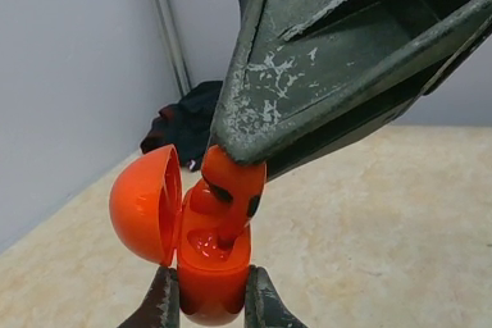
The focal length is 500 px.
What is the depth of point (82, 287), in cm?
61.6
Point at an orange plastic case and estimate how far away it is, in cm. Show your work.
Pixel: (203, 228)
Edge pixels: (112, 218), (250, 242)
Apparent size = sqrt((250 - 112)**2 + (242 - 218)**2) = 140 px
Real size ~ 3.7 cm
Distance = focal length * real size / apparent size = 500 * 3.7 / 140 = 13.2 cm
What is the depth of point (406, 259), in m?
0.525
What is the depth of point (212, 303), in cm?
13.1
